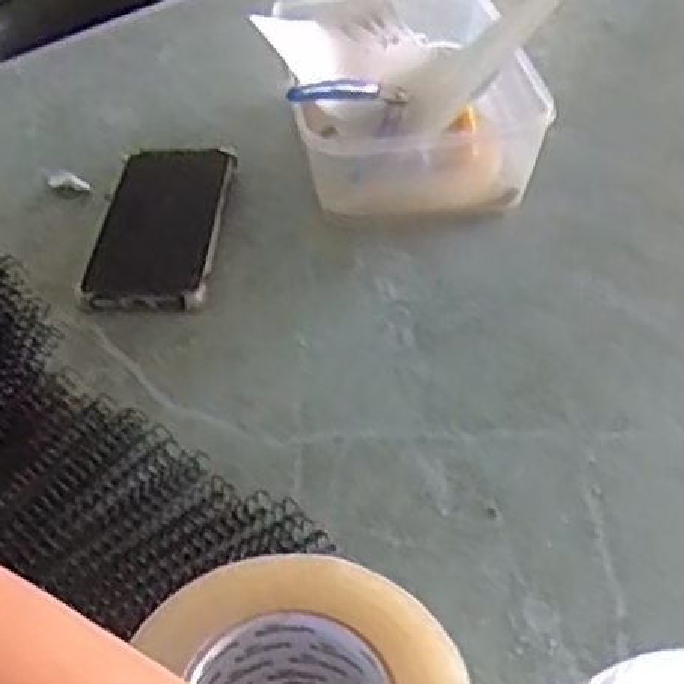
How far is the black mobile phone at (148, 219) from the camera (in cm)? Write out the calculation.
Edge pixels: (177, 148), (137, 308)
Physical size parallel to the image plane ~ 11.2 cm
Size in pixels = sqrt((177 - 137)**2 + (308 - 148)**2) = 165 px
Focal length ~ 1060 px
Distance from the camera = focal length * physical size / size in pixels = 1060 * 11.2 / 165 = 72.0 cm
